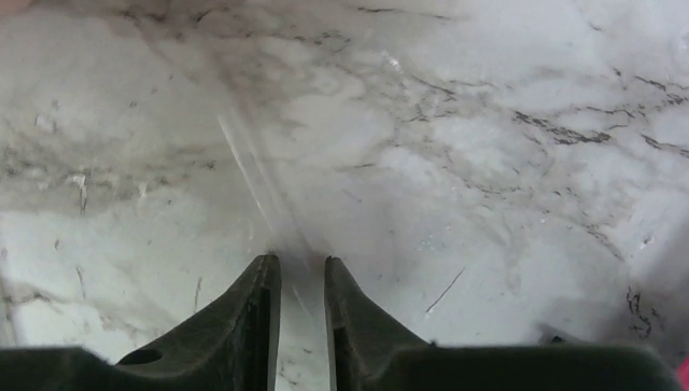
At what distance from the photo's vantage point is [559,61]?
0.452ft

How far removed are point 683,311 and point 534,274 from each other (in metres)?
0.054

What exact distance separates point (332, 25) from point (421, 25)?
25 mm

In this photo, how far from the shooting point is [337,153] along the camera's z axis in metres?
0.142

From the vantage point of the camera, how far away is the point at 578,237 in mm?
154

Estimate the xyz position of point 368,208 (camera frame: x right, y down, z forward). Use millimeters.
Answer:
(7, 4, 147)

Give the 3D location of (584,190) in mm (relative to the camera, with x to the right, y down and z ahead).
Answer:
(74, -2, 149)

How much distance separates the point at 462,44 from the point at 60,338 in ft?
0.532

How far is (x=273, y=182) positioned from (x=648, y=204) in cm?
11.8

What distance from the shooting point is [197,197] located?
143 millimetres

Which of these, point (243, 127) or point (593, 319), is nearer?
point (243, 127)

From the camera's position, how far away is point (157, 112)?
5.33 inches

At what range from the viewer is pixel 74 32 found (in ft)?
0.419

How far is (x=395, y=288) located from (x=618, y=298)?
76 mm

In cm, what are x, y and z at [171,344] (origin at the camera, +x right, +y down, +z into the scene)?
(-2.9, 2.5, 7.6)

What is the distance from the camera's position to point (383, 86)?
137 millimetres

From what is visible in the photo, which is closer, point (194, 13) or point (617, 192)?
point (194, 13)

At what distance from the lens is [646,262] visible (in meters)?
0.158

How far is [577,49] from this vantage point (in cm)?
13.7

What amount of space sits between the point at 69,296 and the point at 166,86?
0.079 meters

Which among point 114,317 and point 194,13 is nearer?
point 194,13
